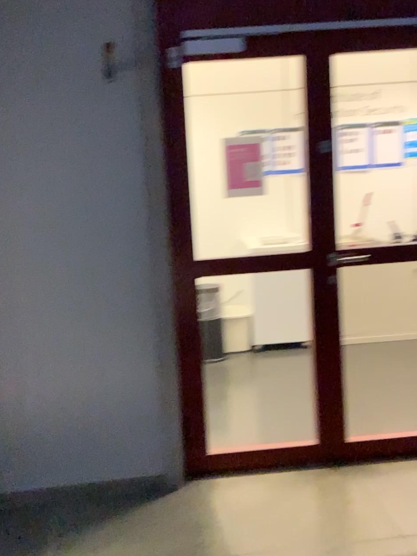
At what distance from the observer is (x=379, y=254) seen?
11.6 ft

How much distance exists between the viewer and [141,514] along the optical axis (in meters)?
3.24

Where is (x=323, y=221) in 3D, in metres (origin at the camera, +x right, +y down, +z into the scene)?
(0.56, -0.28, 3.47)

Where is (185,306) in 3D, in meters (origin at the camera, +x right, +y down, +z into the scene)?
(-0.12, 0.14, 3.41)

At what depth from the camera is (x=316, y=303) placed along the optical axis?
3.55 metres

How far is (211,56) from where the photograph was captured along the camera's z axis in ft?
10.6

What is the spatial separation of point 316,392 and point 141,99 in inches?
67.9

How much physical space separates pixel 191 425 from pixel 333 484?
0.73m

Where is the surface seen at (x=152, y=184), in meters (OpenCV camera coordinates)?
(-0.26, -0.44, 3.24)

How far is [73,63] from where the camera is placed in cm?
311

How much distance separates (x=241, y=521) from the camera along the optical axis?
3.14m

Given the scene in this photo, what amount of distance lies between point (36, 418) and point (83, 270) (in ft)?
2.46

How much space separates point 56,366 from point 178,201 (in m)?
0.98

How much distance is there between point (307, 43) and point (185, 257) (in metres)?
1.18

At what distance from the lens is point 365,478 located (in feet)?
11.5

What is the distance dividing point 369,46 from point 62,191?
1614 millimetres

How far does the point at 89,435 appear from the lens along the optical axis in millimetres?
3391

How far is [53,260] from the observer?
10.6ft
